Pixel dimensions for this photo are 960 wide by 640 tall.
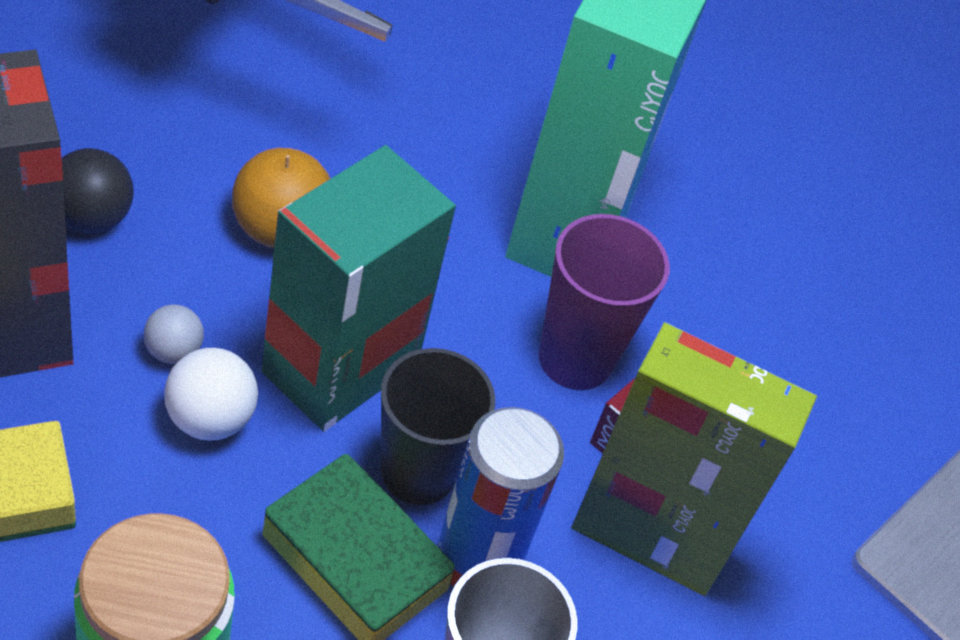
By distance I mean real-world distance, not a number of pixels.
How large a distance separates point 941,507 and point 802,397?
229 millimetres

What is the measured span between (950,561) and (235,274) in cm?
50.5

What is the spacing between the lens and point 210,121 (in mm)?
1154

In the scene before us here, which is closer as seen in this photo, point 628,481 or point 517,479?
point 517,479

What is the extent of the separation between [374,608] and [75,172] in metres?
0.35

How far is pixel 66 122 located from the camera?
1.13m

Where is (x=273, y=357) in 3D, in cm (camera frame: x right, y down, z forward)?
(-13.1, 2.4, 100.6)

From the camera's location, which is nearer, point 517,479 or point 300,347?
point 517,479

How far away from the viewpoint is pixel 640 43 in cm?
93.8

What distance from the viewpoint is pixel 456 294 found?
1096 mm

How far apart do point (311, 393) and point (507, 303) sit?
172mm

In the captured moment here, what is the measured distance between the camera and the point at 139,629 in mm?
812

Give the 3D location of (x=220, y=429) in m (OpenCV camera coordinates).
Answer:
(-0.157, 0.066, 0.963)

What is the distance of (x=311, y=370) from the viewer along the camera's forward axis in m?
0.98

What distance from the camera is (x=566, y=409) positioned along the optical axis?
1.05 metres

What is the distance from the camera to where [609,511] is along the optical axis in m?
0.97

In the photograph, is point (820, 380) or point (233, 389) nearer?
point (233, 389)
